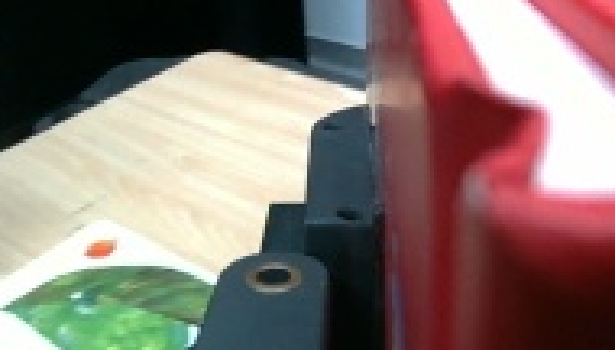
The depth at the spot at pixel 66,225 is 57 centimetres.
The depth at the spot at pixel 241,34 is 183 centimetres.
The depth at the spot at pixel 186,166 is 62 centimetres.
